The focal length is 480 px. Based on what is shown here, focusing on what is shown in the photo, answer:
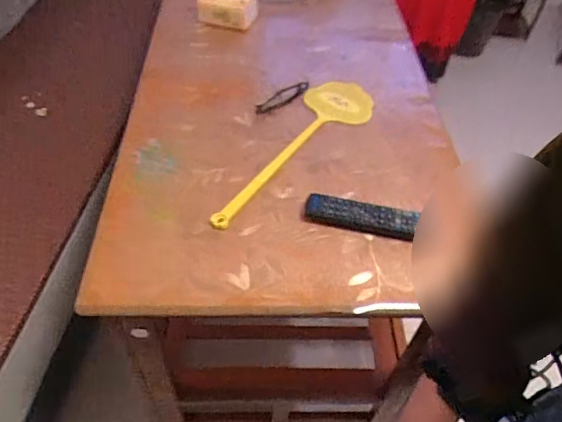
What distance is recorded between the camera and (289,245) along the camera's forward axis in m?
0.742

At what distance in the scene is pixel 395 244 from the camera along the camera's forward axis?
2.434ft

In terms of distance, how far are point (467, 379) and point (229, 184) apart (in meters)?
0.508

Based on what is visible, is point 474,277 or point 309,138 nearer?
point 474,277

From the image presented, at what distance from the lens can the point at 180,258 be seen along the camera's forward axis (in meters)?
0.713

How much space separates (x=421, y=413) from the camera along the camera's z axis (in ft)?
1.421

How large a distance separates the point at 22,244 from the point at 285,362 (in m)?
0.612

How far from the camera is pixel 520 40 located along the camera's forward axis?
2517 mm

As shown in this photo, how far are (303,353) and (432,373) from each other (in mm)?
681

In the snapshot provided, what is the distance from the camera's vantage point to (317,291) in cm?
68.8

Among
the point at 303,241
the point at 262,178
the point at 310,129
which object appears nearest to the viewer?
the point at 303,241

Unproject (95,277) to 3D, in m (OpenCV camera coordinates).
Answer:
(-0.263, 0.095, 0.675)

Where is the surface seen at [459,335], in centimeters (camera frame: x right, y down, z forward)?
(16.4, 11.5, 43.9)

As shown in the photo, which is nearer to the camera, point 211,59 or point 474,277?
point 474,277

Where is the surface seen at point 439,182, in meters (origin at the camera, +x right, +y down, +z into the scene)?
(0.278, -0.050, 0.835)

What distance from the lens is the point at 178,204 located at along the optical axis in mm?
784

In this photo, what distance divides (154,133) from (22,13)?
0.900 meters

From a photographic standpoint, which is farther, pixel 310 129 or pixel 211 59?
pixel 211 59

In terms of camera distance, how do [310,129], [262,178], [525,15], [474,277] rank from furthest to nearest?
[525,15]
[310,129]
[262,178]
[474,277]

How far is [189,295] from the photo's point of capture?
0.672 meters

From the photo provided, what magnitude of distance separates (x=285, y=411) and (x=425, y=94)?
0.779m

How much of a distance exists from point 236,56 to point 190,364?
669 mm

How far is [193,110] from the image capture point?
950 mm
